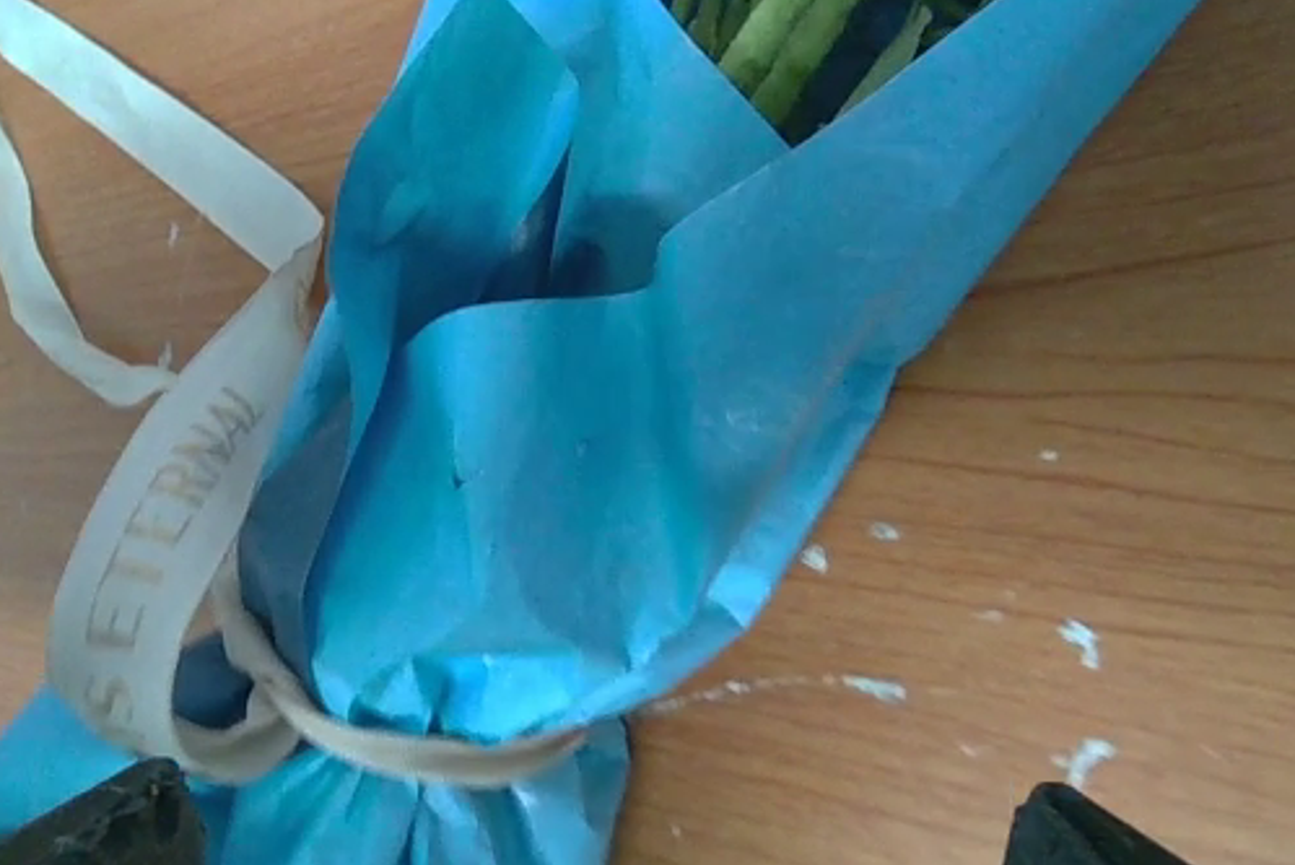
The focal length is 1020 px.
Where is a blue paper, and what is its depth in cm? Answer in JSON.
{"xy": [621, 325], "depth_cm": 13.5}
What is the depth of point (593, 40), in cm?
15.1
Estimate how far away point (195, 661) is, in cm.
17.2
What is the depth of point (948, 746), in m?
0.168
